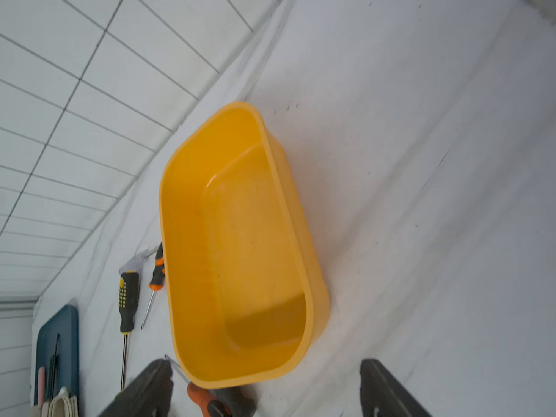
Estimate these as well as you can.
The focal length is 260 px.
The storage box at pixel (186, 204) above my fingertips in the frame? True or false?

True.

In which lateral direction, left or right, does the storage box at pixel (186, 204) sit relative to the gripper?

Left.

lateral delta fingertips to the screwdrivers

Left by 22.3 cm.

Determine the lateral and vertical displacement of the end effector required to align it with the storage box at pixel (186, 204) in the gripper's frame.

Left by 10.8 cm, down by 3.6 cm.

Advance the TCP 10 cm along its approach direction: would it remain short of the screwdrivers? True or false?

True.

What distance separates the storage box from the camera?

Approximately 33.7 cm.

